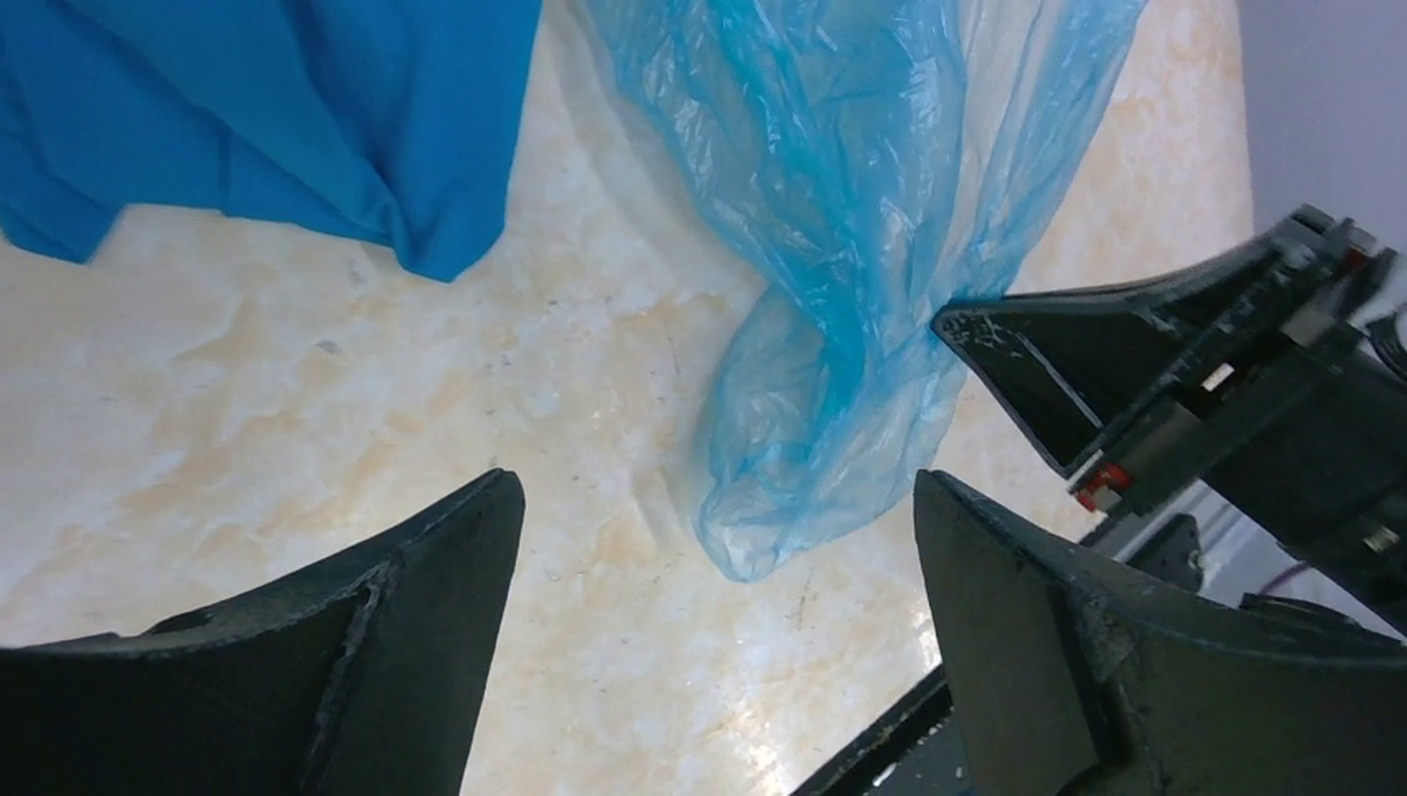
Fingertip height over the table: 14.2 cm.
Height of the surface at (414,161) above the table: 3.2 cm.
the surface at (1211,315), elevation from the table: 16.1 cm.
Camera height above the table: 26.6 cm.
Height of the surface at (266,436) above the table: 0.0 cm.
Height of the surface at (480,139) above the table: 3.0 cm.
